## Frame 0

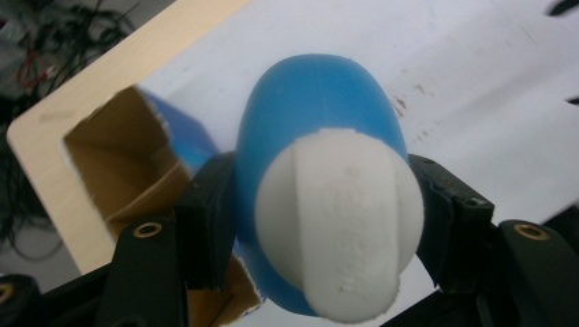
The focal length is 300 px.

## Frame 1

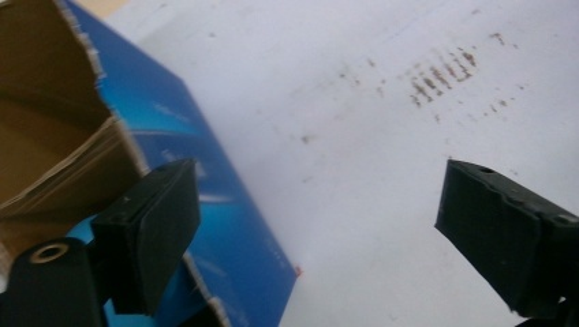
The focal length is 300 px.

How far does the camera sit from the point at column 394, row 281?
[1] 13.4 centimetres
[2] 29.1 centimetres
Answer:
2
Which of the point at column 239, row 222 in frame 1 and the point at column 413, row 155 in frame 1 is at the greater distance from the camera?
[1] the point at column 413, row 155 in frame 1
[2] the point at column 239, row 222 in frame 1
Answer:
1
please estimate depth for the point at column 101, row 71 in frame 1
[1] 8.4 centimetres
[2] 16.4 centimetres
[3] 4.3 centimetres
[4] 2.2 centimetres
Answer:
2
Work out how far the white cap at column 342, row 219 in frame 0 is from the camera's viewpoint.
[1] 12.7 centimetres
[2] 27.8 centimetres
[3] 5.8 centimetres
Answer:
3
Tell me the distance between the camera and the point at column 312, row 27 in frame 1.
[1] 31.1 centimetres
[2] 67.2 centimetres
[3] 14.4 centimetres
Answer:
1
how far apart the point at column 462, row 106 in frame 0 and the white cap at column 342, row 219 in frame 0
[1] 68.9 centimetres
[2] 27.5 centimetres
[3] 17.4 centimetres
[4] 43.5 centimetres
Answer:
4
